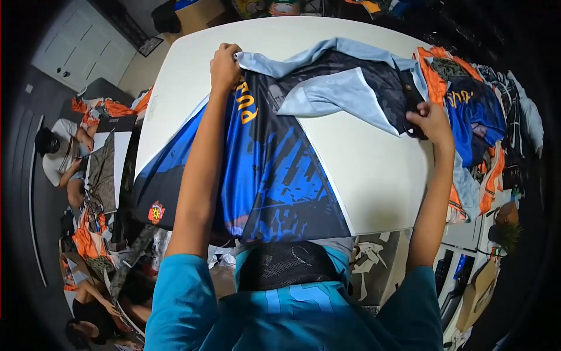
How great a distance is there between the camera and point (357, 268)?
0.959 meters

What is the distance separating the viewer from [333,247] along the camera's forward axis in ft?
1.411

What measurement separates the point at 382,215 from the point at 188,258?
328 mm

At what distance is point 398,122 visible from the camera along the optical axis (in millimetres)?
318

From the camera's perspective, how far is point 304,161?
319mm

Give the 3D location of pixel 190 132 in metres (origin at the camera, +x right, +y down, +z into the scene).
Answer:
(-0.193, -0.100, 0.341)

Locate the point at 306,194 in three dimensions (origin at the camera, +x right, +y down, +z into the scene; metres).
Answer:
(0.046, 0.026, 0.312)

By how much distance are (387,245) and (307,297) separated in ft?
3.173

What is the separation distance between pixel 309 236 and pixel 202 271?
0.611ft

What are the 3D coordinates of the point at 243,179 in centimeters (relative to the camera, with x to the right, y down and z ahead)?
(-6.8, 0.0, 32.1)

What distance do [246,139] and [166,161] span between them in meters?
0.189

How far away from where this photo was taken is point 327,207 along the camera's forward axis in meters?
0.305

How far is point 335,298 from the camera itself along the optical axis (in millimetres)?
290

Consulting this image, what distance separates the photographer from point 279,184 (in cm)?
31.6

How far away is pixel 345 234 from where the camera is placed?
0.296 meters

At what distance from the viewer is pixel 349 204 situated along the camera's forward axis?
0.302 meters

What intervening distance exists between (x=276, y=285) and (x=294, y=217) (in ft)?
0.473

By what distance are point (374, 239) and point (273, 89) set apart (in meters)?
1.054
